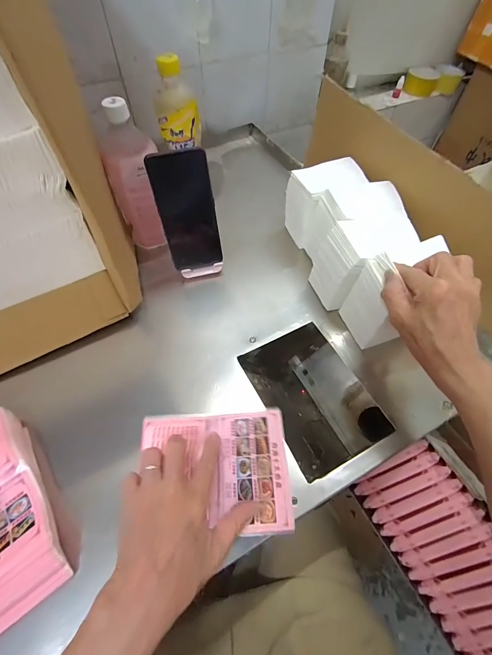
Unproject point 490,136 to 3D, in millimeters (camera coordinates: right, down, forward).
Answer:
(729, -569, 880)

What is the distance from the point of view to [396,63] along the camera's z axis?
0.86 meters

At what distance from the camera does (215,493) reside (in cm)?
31.4

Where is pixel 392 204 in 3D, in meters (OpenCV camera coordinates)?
(0.207, -0.175, 0.420)

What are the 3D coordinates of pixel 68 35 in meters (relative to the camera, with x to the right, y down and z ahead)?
(-0.269, -0.442, 0.446)

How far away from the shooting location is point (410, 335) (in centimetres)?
29.0

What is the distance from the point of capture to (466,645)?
1.039ft

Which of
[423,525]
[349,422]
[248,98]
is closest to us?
[423,525]

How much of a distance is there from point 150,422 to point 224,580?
1.157ft

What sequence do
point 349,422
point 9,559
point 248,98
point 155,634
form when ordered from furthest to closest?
point 248,98, point 349,422, point 9,559, point 155,634

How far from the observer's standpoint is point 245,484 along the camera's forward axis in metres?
0.32

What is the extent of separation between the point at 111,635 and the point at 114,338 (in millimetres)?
581

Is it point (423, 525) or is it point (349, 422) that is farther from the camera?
point (349, 422)

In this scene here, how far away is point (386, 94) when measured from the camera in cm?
88.9

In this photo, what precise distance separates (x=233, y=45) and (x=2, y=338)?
65.7cm

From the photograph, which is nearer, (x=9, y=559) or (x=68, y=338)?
(x=9, y=559)

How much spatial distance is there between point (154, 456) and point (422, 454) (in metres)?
0.32

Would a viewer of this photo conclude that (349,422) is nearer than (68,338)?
No

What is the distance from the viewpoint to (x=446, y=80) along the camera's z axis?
885mm

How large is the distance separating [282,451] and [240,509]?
0.07 m

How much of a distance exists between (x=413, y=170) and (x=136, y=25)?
1.679ft

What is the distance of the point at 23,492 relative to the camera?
0.958 feet

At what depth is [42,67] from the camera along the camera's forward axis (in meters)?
0.22
